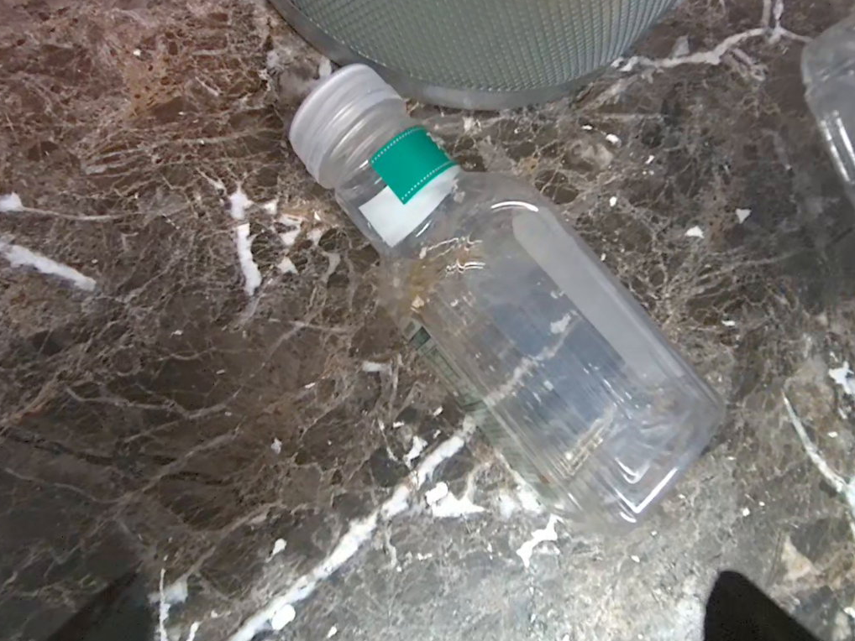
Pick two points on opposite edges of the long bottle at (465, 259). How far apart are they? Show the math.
Physical size ≈ 15.9 cm
Endpoints: (316, 88), (665, 489)
Apparent size = √((665 − 316)² + (489 − 88)²) = 532 px
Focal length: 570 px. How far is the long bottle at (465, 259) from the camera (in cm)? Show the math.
Distance from the camera = focal length × physical size ÷ apparent size = 570 × 15.9 ÷ 532 = 17.0 cm
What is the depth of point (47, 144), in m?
0.211
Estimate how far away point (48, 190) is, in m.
0.207
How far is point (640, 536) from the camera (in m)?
0.220
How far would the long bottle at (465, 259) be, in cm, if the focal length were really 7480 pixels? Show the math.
Distance from the camera = focal length × physical size ÷ apparent size = 7480 × 15.9 ÷ 532 = 223.6 cm
